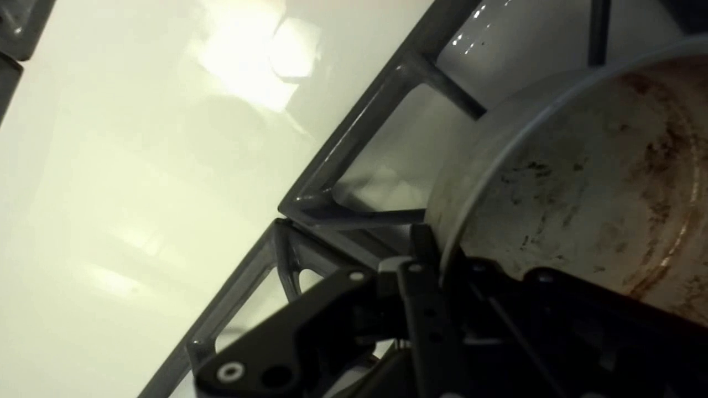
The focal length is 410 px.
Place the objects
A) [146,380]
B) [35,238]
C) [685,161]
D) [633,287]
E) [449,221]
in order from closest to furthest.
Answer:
[449,221] < [685,161] < [633,287] < [35,238] < [146,380]

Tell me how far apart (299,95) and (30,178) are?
6.09 inches

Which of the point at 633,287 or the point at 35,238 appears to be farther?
the point at 35,238

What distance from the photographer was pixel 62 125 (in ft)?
0.69

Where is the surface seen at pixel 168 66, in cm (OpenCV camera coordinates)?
(-9.4, -6.8, 20.4)

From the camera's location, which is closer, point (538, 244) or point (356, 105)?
point (538, 244)

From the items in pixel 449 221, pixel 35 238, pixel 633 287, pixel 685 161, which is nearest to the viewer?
pixel 449 221

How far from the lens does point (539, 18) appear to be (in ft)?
0.72

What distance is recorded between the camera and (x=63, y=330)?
0.27 meters

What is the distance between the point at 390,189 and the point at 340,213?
42 millimetres

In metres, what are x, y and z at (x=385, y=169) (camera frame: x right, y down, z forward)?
(0.017, -0.020, 0.246)

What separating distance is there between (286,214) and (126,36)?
11.9 cm

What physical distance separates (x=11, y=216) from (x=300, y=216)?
164 mm

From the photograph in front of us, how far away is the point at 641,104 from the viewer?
17.0 cm

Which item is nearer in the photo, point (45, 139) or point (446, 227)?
point (446, 227)

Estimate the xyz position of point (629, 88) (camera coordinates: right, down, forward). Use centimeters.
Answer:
(11.1, -4.6, 16.6)

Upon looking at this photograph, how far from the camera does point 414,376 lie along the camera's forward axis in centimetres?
8.2

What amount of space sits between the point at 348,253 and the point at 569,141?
0.449ft

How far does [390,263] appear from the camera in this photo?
0.14 meters

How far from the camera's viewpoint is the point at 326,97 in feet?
0.71

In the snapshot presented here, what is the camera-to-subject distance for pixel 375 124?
0.22 meters

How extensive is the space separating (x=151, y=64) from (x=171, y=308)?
0.510 feet

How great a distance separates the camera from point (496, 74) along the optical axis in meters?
0.23
